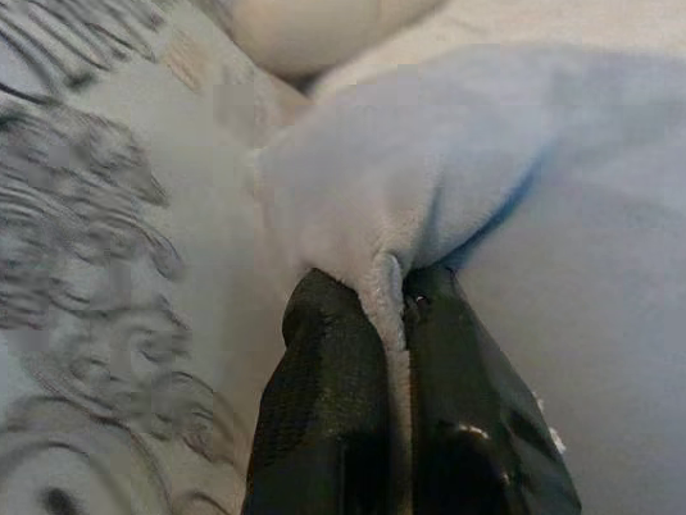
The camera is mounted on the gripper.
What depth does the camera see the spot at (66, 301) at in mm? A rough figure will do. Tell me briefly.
That's 151 millimetres.
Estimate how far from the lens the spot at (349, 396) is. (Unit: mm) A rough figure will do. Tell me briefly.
Somewhere near 63 millimetres.
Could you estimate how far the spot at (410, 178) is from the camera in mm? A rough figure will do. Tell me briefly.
It's 91 millimetres away.
